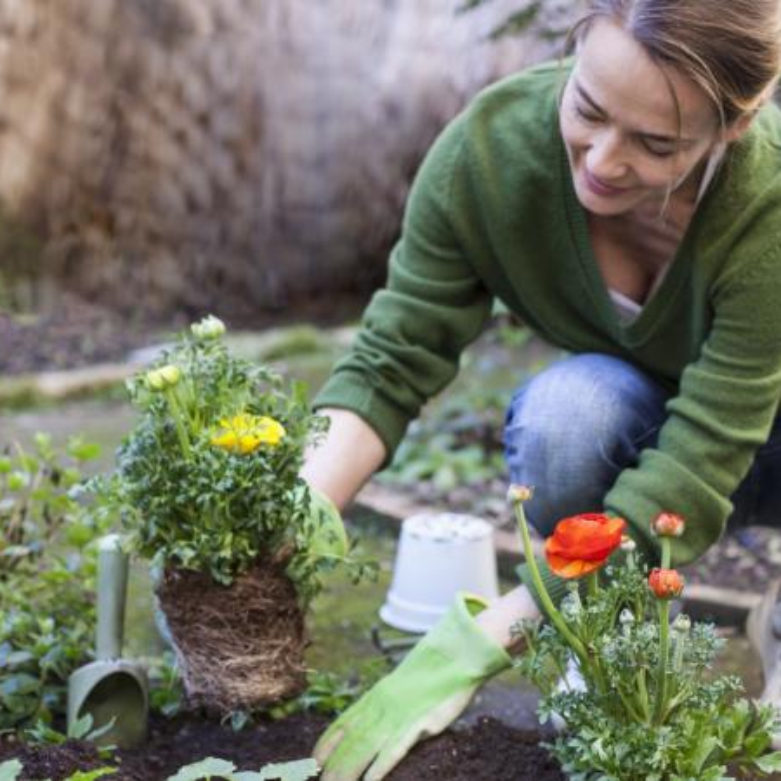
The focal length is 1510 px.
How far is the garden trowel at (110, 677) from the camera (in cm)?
193.2
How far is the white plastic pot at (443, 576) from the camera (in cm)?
248.8
